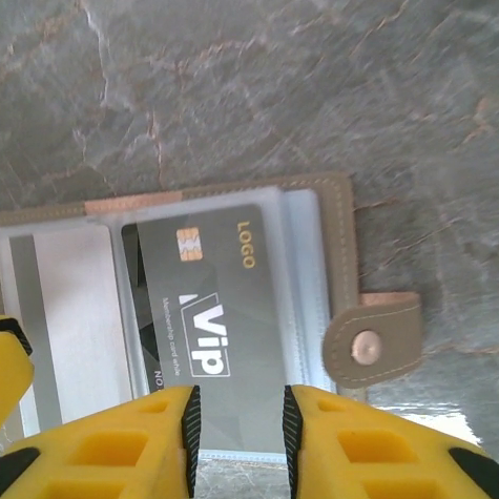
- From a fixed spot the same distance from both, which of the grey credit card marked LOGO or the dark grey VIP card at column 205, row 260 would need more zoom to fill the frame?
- the grey credit card marked LOGO
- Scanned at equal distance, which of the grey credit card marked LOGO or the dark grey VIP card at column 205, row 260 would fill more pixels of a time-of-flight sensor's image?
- the dark grey VIP card
